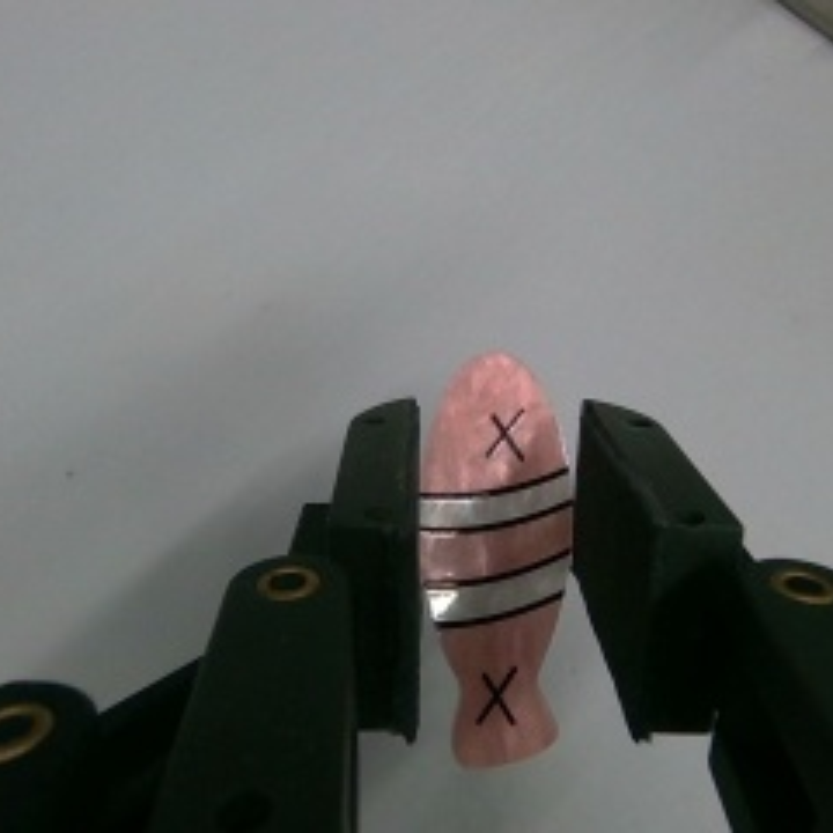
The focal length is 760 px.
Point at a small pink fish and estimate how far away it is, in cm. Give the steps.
Pixel: (498, 477)
Endpoints: (496, 355), (496, 765)
Span in the image = 765 - 355 = 410 px
Real span ≈ 5.5 cm
Distance = focal length × real span / span in the image = 760 × 5.5 / 410 = 10.2 cm
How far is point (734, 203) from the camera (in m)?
0.202
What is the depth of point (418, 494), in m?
0.091
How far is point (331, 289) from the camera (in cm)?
17.2
